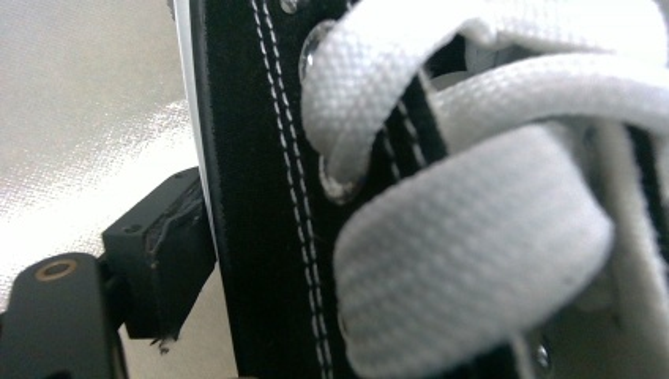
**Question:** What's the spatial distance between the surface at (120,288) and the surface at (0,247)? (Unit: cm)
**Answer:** 23.9 centimetres

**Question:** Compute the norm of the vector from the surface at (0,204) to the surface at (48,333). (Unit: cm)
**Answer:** 25.4 centimetres

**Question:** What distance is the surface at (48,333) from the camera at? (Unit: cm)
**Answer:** 5.5 centimetres

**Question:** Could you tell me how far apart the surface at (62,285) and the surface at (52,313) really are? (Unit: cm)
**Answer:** 0.8 centimetres

